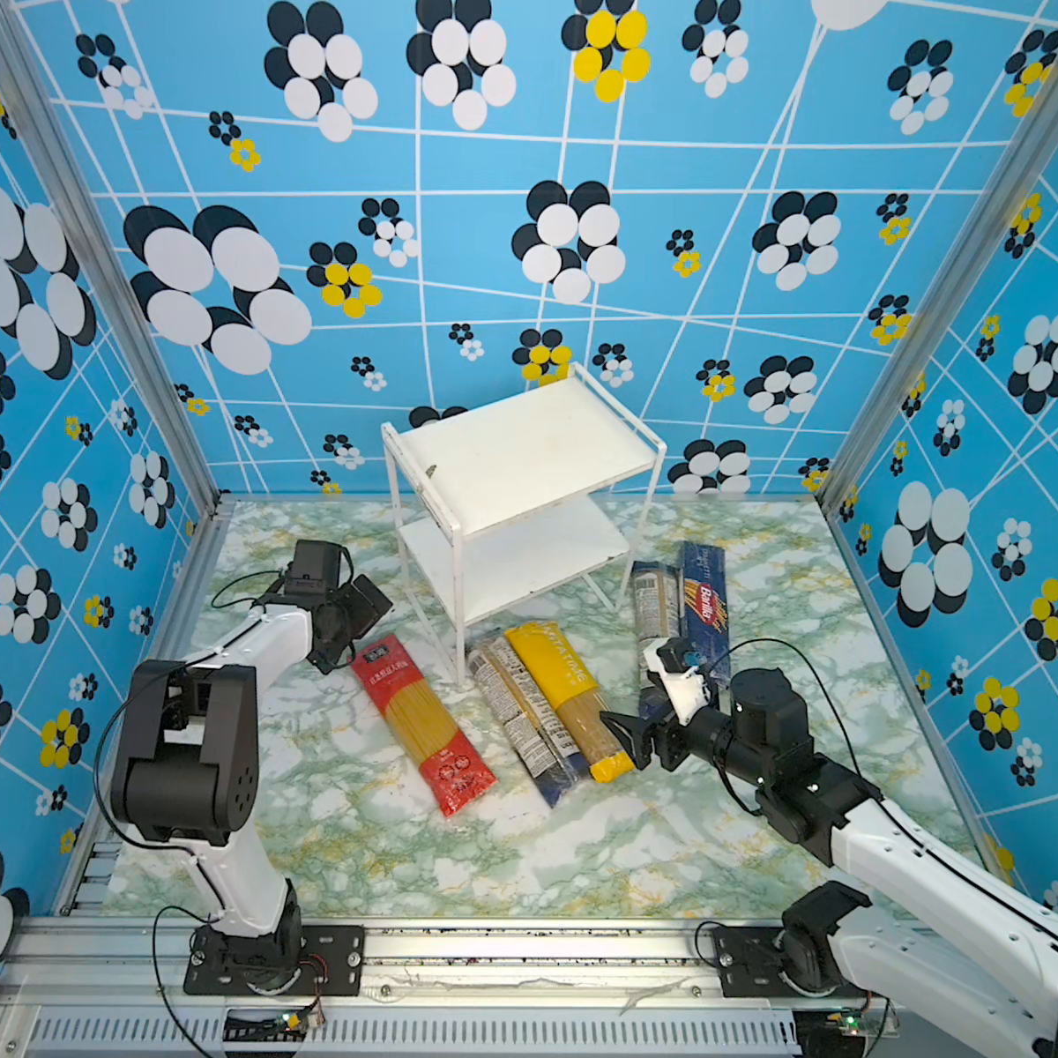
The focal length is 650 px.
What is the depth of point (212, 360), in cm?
103.8
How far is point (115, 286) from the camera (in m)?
0.913
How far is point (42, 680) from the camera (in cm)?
80.7
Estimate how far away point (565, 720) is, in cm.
92.1
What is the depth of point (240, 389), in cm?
108.8
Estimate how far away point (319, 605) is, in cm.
72.7
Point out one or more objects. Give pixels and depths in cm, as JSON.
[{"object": "clear blue spaghetti bag", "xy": [505, 685], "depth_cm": 94.2}, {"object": "dark blue spaghetti box", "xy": [696, 562], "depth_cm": 108.3}, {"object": "white metal two-tier shelf", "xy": [503, 500], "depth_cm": 76.6}, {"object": "clear dark spaghetti bag", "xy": [657, 587], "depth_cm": 105.5}]
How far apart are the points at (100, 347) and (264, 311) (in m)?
0.235
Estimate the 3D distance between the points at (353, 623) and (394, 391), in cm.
43.5
